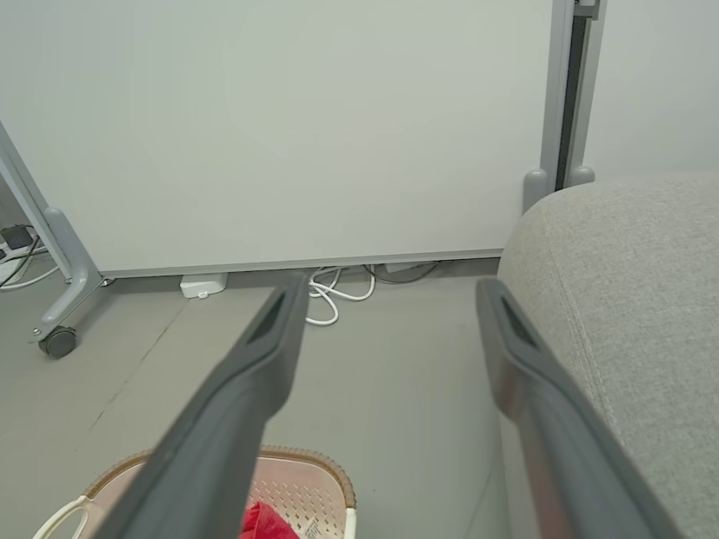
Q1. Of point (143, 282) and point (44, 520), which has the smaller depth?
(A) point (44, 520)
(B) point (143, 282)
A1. A

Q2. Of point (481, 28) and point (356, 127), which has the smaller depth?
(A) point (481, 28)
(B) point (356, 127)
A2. A

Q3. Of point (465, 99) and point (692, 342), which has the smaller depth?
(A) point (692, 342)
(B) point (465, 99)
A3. A

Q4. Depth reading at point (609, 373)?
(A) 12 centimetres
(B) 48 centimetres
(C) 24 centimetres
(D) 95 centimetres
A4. C

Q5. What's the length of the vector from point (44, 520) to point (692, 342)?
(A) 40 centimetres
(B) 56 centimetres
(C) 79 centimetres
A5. C

